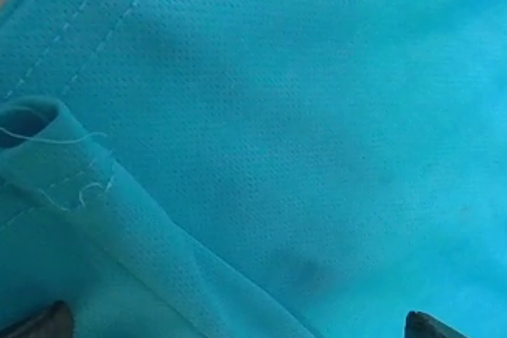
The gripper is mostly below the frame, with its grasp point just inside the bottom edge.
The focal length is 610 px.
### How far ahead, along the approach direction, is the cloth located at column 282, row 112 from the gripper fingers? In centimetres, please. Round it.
5 centimetres

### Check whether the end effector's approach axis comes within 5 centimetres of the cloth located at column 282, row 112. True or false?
true

